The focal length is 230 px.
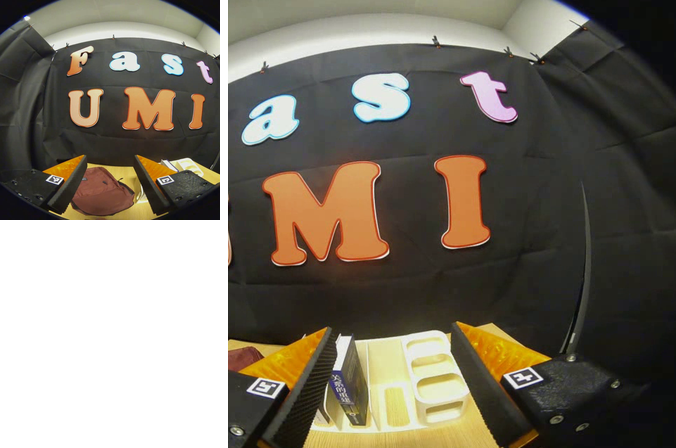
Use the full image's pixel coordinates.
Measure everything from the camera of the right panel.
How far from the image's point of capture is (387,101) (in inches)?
25.63

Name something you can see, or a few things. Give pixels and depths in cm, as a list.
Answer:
- dark book [350, 388]: 26.1 cm
- white bookshelf [433, 378]: 36.6 cm

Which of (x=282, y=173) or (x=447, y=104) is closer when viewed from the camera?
(x=282, y=173)

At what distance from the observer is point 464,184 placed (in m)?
0.729

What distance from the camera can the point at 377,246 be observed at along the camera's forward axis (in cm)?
65.2

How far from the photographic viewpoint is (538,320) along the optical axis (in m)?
0.913

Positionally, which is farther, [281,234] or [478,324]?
[478,324]

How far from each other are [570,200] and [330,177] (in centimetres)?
96.6

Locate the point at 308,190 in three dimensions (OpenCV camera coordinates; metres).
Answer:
(-0.419, -0.121, 0.562)

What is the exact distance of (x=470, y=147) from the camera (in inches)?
29.60

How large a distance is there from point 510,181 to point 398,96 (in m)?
0.524

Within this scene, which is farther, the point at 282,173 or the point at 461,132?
the point at 461,132

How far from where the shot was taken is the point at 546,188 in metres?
0.872

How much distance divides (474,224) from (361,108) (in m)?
0.579

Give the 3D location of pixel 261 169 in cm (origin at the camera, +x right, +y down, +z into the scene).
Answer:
(-58.0, -21.3, 50.2)

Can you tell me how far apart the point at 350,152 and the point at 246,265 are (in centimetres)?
56.0

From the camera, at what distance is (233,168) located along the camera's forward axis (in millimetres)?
453

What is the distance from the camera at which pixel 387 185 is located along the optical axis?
2.125 ft
